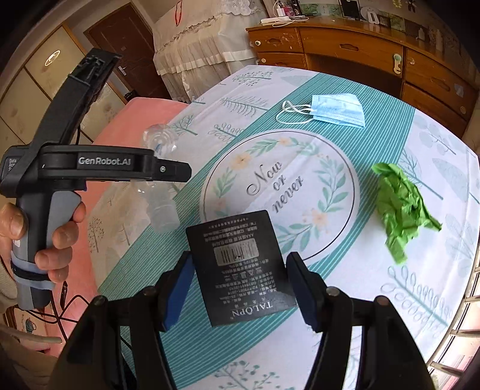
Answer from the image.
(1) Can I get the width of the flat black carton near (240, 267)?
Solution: approximately 0.058 m
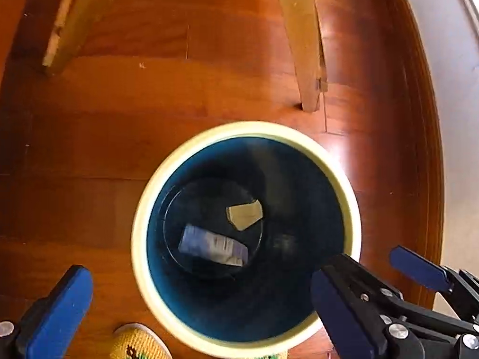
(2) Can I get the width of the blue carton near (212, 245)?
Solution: approximately 0.050 m
